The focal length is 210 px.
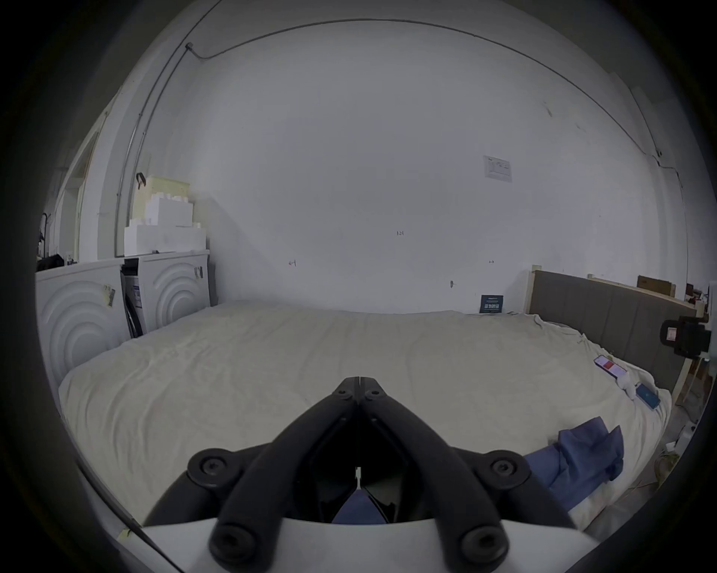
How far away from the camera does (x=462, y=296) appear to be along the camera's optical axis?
1217 mm

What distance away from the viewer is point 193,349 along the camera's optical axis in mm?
561

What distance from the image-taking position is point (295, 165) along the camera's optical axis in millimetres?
1159

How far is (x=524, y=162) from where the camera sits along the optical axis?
1025 mm

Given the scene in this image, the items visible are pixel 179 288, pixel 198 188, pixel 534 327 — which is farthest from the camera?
pixel 198 188

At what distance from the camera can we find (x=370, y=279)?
4.072 ft

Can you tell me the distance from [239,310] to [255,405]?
795 millimetres

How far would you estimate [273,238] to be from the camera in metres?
1.246

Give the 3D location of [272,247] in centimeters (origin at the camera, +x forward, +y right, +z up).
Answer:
(125.5, -55.2, 25.4)

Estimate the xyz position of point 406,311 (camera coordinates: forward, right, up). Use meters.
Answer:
(1.255, 0.285, -0.146)

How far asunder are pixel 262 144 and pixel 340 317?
4.163 ft

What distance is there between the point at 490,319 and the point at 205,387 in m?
1.292

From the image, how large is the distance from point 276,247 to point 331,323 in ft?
2.115

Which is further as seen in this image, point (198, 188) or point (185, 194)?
point (198, 188)

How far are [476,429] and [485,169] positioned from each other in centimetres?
141.0

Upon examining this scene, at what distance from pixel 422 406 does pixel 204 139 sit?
2178 millimetres

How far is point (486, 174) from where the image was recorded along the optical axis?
3.536 feet

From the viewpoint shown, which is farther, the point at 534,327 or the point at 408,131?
the point at 408,131

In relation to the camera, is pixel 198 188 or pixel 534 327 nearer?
pixel 534 327

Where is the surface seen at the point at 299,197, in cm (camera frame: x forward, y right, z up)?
(119.3, -36.5, 55.1)

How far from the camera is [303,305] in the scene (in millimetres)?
1295

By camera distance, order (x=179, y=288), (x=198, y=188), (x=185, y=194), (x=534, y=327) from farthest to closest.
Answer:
(x=198, y=188) > (x=185, y=194) > (x=179, y=288) > (x=534, y=327)

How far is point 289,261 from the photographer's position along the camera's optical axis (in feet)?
4.138
